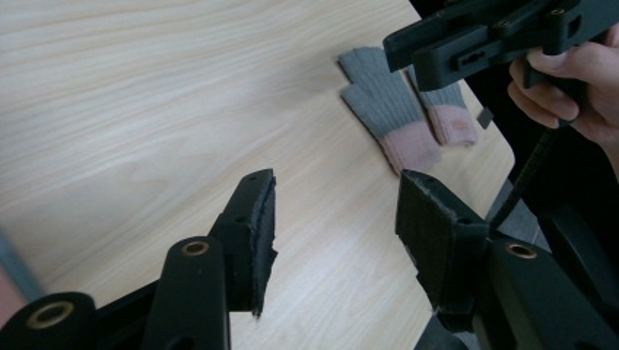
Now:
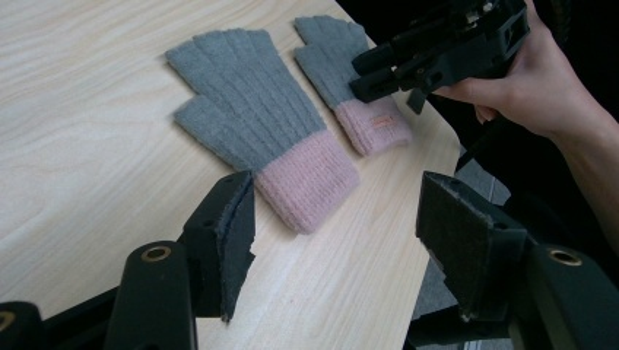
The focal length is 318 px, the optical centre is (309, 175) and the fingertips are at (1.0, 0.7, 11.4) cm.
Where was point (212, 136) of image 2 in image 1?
[360, 108]
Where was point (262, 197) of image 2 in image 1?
[382, 151]
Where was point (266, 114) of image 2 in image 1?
[390, 103]
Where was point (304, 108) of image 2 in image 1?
[411, 104]
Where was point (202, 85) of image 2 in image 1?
[356, 77]
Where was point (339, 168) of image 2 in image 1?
[430, 146]
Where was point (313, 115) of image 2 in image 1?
[416, 110]
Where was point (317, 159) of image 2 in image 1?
[418, 137]
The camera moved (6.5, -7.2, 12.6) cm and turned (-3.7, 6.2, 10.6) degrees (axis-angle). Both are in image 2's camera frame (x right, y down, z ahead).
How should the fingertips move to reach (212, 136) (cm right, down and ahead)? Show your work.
Same point in image 1: (360, 108)
Lens distortion: small
With the camera's turn undone = (360, 108) rotated by (3.7, -6.2, -10.6) degrees = (311, 82)
Shift in x = 311 − 212 = 99 px
Pixels from centre = 311 − 309 = 2 px
Depth = (focal length × move right − pixels from centre × move ahead) / shift = (318 × 6.5 − 2 × 12.6) / 99 = (2067 − 25.2) / 99 = 2041.8 / 99 = 20.6 cm
Right of the camera = (x − centre x) × depth / focal length = (212 − 309) × 20.6 / 318 = -6.3 cm
Down from the camera = (y − centre y) × depth / focal length = (136 − 175) × 20.6 / 318 = -2.5 cm
From the fingertips = (right, down, depth) − fingertips = (-6.3, -2.5, 20.6) − (1.0, 0.7, 11.4) = (-7.3, -3.2, 9.2) cm
Between the fingers? no
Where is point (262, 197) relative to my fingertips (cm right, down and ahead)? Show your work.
Same point in image 1: (382, 151)
Lens distortion: small
With the camera's turn undone = (382, 151) rotated by (3.7, -6.2, -10.6) degrees = (340, 121)
Shift in x = 340 − 262 = 78 px
Pixels from centre = 340 − 309 = 31 px
Depth = (focal length × move right − pixels from centre × move ahead) / shift = (318 × 6.5 − 31 × 12.6) / 78 = (2067 − 390.6) / 78 = 1676.4 / 78 = 21.5 cm
Right of the camera = (x − centre x) × depth / focal length = (262 − 309) × 21.5 / 318 = -3.2 cm
Down from the camera = (y − centre y) × depth / focal length = (197 − 175) × 21.5 / 318 = 1.5 cm
From the fingertips = (right, down, depth) − fingertips = (-3.2, 1.5, 21.5) − (1.0, 0.7, 11.4) = (-4.2, 0.8, 10.1) cm
Between the fingers? no
